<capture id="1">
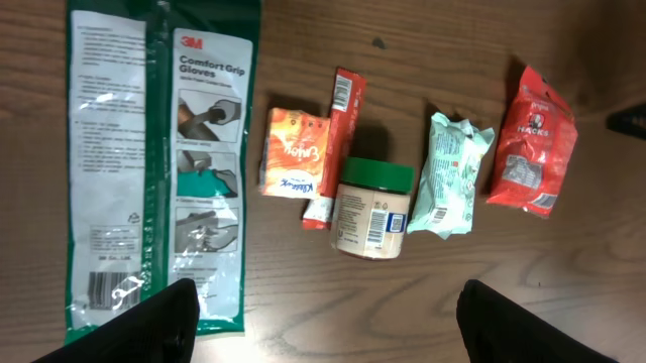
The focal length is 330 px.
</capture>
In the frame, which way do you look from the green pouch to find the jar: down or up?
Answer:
Down.
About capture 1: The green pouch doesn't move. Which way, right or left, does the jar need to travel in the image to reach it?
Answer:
Left.
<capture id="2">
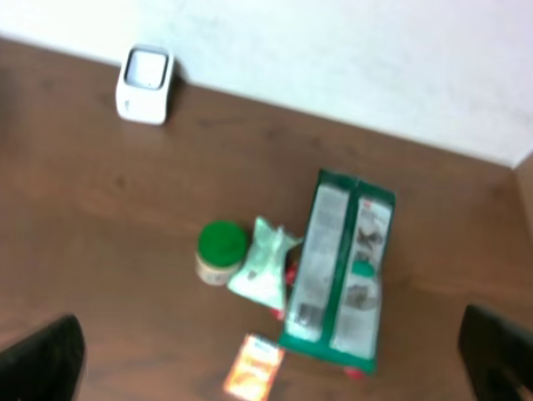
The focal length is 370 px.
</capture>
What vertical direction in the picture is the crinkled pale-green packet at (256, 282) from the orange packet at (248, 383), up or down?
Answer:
Up.
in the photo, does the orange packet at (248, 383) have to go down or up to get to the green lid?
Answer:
Up.
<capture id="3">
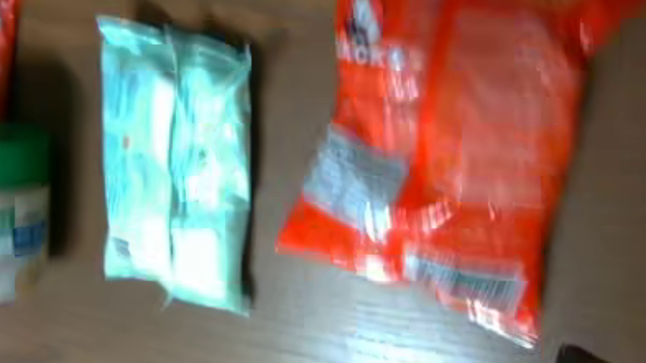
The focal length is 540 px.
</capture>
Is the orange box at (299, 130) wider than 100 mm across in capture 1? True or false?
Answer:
False.
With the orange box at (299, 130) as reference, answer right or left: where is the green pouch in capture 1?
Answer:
Left.
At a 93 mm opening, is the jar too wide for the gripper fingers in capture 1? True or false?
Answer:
False.
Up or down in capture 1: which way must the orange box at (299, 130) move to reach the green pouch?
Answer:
Up.
